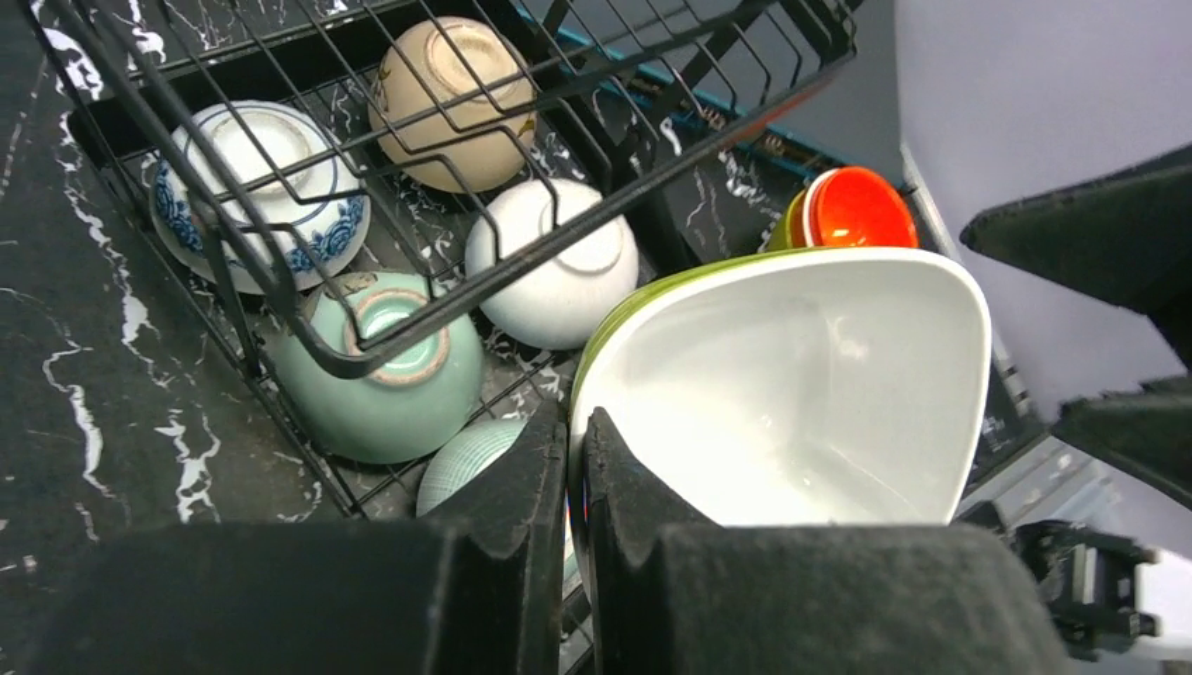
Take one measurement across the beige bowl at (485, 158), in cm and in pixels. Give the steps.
Real size ≈ 9.2 cm
Edge pixels: (377, 104), (523, 104)
Apparent size = 523 − 377 = 146 px
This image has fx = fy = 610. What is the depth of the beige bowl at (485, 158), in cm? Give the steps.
Distance from the camera = focal length × real size / apparent size = 610 × 9.2 / 146 = 38.4 cm
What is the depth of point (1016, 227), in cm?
20.2
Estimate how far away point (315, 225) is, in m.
0.34
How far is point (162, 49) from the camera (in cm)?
39.1
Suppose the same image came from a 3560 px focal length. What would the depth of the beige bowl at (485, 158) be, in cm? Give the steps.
Distance from the camera = focal length × real size / apparent size = 3560 × 9.2 / 146 = 224.3 cm
